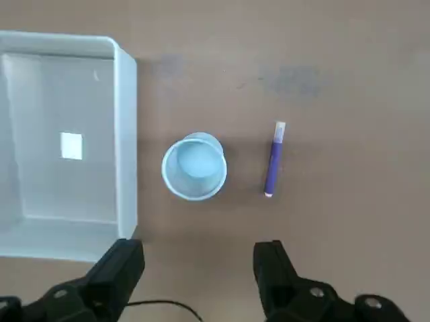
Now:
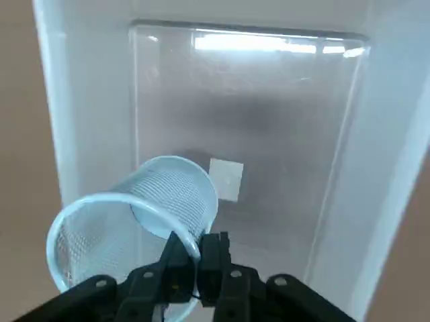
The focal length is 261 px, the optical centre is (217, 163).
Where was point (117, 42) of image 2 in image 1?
out of view
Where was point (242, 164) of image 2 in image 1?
[80, 134]
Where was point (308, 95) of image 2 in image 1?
[110, 92]
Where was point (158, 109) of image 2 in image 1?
[25, 103]
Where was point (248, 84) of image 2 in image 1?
[76, 86]
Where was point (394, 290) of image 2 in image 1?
[188, 212]
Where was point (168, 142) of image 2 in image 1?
[34, 124]
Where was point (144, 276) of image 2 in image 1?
on the gripper
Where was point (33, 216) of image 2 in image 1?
out of view
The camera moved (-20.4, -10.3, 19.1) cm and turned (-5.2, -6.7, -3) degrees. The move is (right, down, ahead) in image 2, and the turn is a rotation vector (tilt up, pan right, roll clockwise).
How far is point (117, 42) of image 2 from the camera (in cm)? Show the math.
Same point in image 1: out of view, so can't triangulate
Depth by eye ≈ 23.4 cm
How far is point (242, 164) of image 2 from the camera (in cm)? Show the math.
Same point in image 1: (80, 134)
Lens distortion: small
With the camera's turn undone = (80, 134) rotated by (5.2, 6.7, 3) degrees = (117, 106)
Shift in x = 117 - 242 = -125 px
Pixels from centre = 117 - 217 = -100 px
Depth = (focal length * move right - pixels from centre * move ahead) / shift = (261 * (-20.4) - (-100) * 19.1) / (-125) = (-5324.4 - (-1910)) / (-125) = -3414.4 / (-125) = 27.3 cm
